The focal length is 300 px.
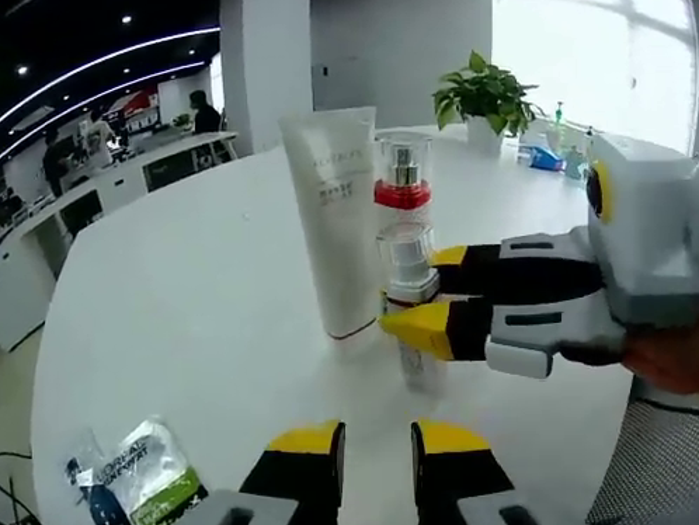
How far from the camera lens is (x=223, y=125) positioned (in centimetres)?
278.8

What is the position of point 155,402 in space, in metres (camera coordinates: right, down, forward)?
(-0.177, 0.118, 0.201)

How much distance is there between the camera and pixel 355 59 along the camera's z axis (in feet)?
8.619

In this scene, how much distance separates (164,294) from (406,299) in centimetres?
32.4

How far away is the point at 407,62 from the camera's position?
2.282 meters

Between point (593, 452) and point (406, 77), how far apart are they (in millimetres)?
2950

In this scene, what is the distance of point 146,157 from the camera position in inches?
80.98

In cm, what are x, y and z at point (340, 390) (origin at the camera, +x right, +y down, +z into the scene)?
(-0.8, 9.8, 21.2)

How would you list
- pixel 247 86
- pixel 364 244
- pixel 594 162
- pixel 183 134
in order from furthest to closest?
pixel 183 134 → pixel 247 86 → pixel 364 244 → pixel 594 162

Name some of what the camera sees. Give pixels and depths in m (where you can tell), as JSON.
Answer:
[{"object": "white table", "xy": [191, 310], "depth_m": 0.303}, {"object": "small clear-capped bottle", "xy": [407, 257]}, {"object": "mesh chair", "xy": [696, 493]}, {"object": "potted plant", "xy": [479, 93], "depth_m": 0.830}, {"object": "red collar", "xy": [402, 194], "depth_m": 0.195}, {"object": "tall white tube", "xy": [336, 219], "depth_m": 0.168}]

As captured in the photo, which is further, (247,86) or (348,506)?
(247,86)

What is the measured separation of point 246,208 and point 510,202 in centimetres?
51.3

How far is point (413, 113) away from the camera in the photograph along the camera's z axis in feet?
8.222

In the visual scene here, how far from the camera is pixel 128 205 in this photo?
748mm

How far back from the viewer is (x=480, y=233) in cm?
40.8

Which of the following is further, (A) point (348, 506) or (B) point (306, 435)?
(A) point (348, 506)

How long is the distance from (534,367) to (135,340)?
367 millimetres

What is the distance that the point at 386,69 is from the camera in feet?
8.068
